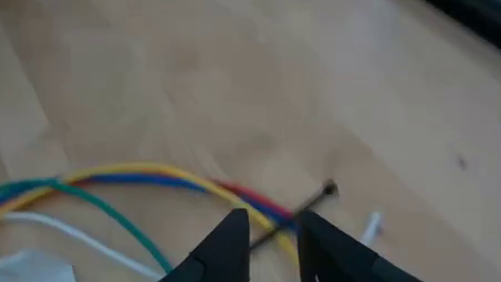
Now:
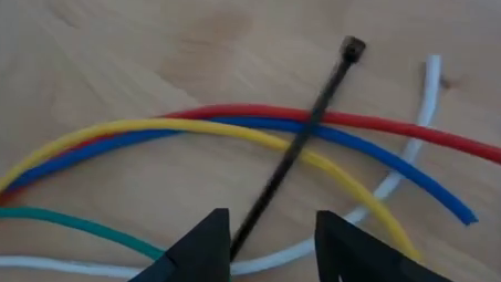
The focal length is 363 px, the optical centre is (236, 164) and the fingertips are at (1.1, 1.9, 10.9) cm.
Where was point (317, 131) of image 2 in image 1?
[291, 225]
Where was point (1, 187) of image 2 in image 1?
[83, 176]
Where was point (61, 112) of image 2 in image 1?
[143, 150]
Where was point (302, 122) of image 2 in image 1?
[285, 216]
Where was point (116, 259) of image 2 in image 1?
[143, 260]
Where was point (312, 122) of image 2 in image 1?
[291, 218]
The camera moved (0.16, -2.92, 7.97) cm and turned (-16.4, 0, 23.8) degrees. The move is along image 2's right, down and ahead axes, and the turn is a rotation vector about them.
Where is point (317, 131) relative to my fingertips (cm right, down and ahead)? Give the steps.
Match in image 1: (291, 225)
Lens distortion: small
Corrected for the turn = (291, 225) rotated by (16.4, 0, -23.8) degrees = (290, 96)
Parallax in y = 96 - 131 = -35 px
Pixels from centre = 96 - 164 = -68 px
Depth = (focal length * move down - pixels from centre * move ahead) / parallax = (363 * (-2.92) - (-68) * 7.97) / (-35) = (-1059.96 - (-541.96)) / (-35) = -518 / (-35) = 14.8 cm
Right of the camera = (x - centre x) * depth / focal length = (317 - 236) * 14.8 / 363 = 3.3 cm
Down from the camera = (y - centre y) * depth / focal length = (131 - 164) * 14.8 / 363 = -1.3 cm
From the fingertips = (right, down, depth) - fingertips = (3.3, -1.3, 14.8) - (1.1, 1.9, 10.9) = (2.2, -3.2, 3.9) cm
Between the fingers? no
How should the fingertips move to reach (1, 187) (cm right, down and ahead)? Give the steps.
Match in image 1: (83, 176)
Lens distortion: small
Corrected for the turn = (83, 176) rotated by (16.4, 0, -23.8) degrees = (79, 136)
Parallax in x = 79 - 1 = 78 px
Pixels from centre = 79 - 236 = -157 px
Depth = (focal length * move right - pixels from centre * move ahead) / parallax = (363 * 0.16 - (-157) * 7.97) / 78 = (58.08 - (-1251.29)) / 78 = 1309.37 / 78 = 16.8 cm
Right of the camera = (x - centre x) * depth / focal length = (1 - 236) * 16.8 / 363 = -10.9 cm
Down from the camera = (y - centre y) * depth / focal length = (187 - 164) * 16.8 / 363 = 1.1 cm
From the fingertips = (right, down, depth) - fingertips = (-10.9, 1.1, 16.8) - (1.1, 1.9, 10.9) = (-12.0, -0.8, 5.9) cm
Between the fingers? no
